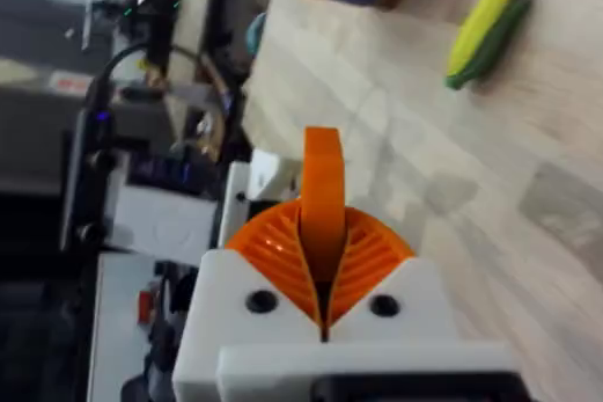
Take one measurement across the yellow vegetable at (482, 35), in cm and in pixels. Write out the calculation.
Physical span ≈ 3.9 cm
Endpoints: (462, 23), (504, 48)
Apparent span = √((504 − 462)² + (48 − 23)²) = 49 px
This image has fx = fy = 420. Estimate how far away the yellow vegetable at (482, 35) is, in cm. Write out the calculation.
Depth = focal length × physical span / apparent span = 420 × 3.9 / 49 = 33.4 cm
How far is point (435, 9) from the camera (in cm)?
42.1
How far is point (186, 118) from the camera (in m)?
2.04
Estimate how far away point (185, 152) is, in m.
1.23
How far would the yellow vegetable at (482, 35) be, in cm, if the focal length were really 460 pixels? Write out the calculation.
Depth = focal length × physical span / apparent span = 460 × 3.9 / 49 = 36.6 cm
